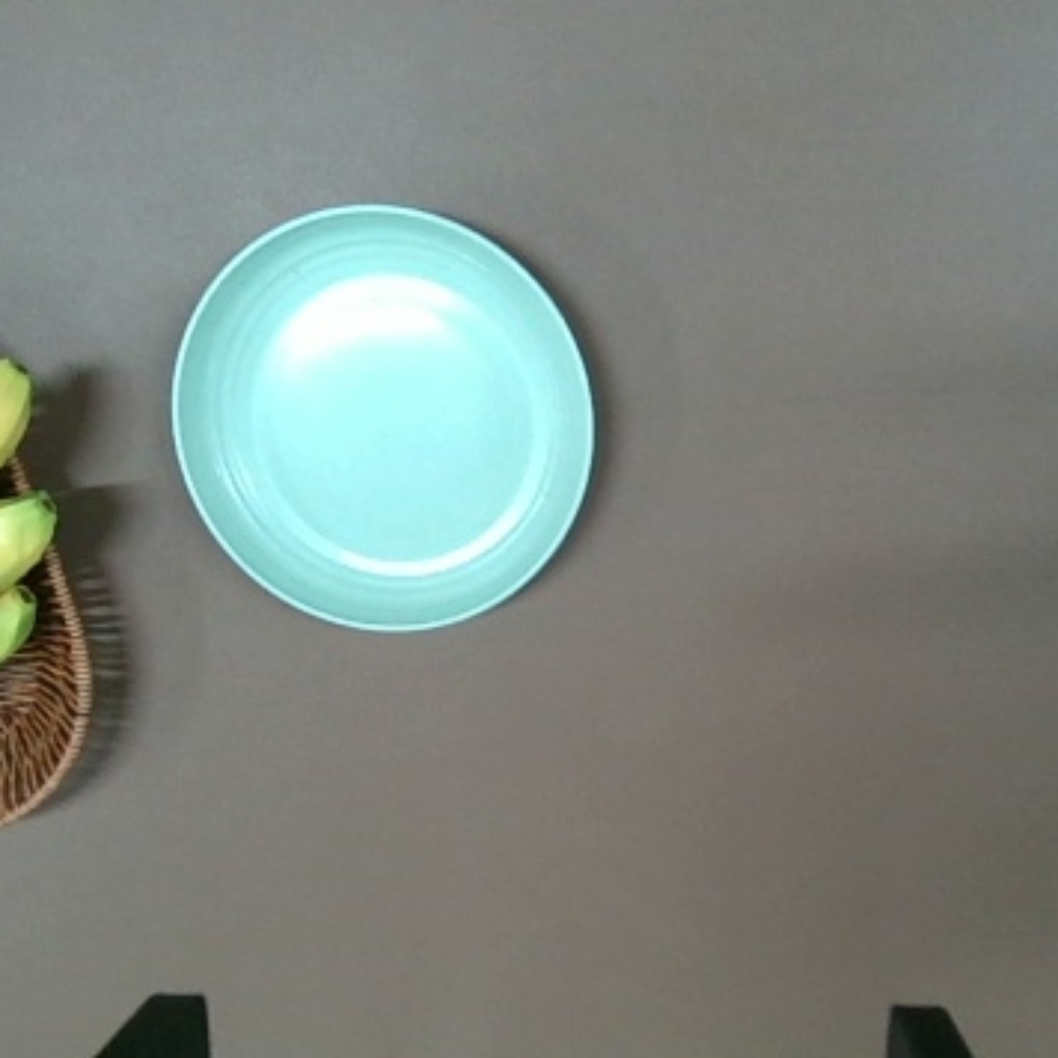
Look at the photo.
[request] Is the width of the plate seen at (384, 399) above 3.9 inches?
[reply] yes
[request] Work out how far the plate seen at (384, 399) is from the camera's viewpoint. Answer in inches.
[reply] ~22 inches
